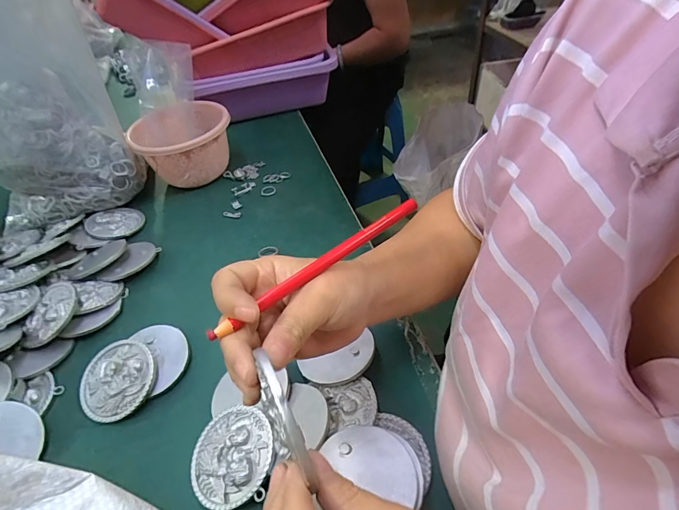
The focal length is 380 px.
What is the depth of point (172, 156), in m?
0.547
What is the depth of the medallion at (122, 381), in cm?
36.1
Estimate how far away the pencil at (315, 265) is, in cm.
24.6
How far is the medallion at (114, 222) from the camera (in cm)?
54.2
